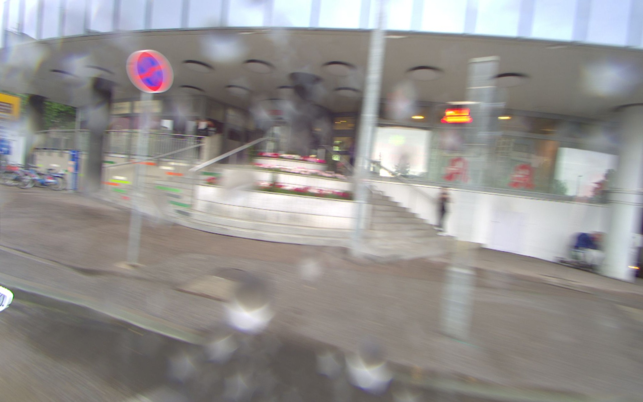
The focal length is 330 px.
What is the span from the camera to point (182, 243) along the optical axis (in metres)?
7.03

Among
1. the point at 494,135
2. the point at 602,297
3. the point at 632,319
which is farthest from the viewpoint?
the point at 602,297

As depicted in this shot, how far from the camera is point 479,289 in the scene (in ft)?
21.0

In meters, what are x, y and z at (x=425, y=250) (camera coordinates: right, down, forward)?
(2.86, 1.07, 9.19)

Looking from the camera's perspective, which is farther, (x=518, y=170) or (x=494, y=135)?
(x=518, y=170)

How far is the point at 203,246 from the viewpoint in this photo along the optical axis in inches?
272

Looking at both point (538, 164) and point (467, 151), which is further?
point (538, 164)

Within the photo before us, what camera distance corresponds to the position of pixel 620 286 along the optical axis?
30.7 ft

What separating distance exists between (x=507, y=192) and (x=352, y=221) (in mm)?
7258

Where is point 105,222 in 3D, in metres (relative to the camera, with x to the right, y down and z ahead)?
(-5.50, 0.30, 8.35)

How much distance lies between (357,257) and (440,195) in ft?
20.7

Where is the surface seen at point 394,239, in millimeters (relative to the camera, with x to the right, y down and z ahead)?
(2020, 808, 9358)

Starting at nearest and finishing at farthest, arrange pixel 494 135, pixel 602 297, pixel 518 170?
pixel 494 135 → pixel 602 297 → pixel 518 170

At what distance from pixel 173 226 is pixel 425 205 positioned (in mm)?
8921

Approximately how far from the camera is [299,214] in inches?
332

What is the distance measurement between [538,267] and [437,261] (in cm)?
377

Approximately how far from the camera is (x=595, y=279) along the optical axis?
31.7ft

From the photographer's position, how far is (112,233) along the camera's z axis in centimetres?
713

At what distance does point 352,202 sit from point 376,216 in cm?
169

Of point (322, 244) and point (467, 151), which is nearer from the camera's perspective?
point (467, 151)

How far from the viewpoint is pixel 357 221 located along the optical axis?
7.35 meters

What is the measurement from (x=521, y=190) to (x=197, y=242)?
1174cm

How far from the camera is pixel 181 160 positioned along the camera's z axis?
15804 mm
